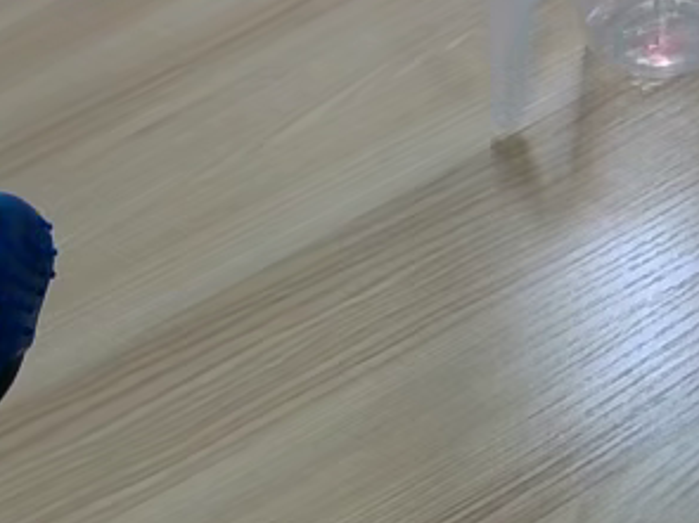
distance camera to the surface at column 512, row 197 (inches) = 15.9
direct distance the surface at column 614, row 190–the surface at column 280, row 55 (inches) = 8.4
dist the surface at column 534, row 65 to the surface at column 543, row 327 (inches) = 6.1
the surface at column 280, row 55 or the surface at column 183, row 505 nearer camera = surface at column 183, row 505
